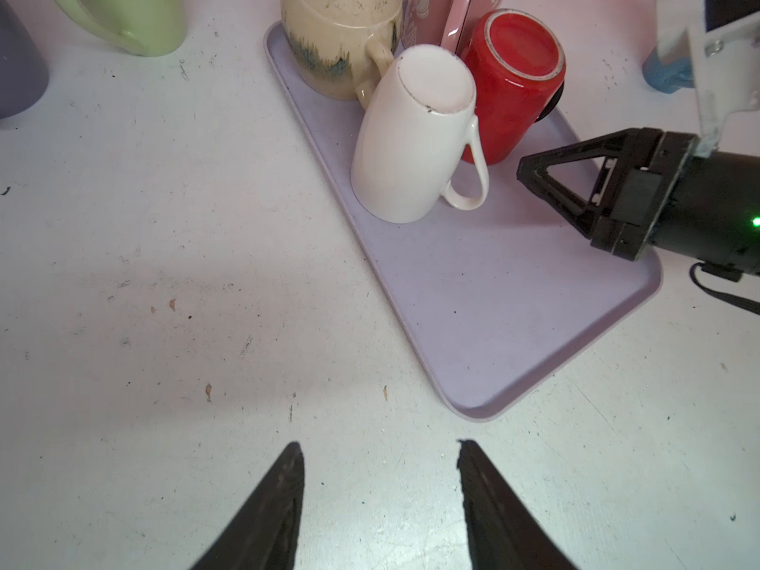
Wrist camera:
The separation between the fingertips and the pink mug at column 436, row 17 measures 34.6 cm.
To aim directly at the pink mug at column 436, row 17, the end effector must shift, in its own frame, up.
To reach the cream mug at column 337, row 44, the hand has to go left.
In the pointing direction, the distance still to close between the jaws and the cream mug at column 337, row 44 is 23.6 cm.
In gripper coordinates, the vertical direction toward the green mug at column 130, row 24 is up.
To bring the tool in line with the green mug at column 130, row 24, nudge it left.
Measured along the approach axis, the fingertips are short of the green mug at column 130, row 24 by 24.6 cm.
